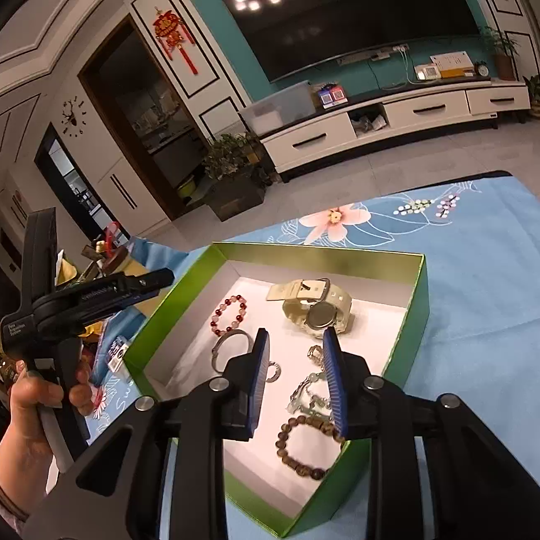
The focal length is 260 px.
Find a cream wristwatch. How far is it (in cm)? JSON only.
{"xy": [332, 302], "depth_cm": 20.7}
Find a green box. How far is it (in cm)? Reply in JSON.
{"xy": [406, 268], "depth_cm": 18.4}
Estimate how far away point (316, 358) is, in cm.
22.4
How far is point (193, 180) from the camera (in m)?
3.026
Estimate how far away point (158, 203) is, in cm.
235.5
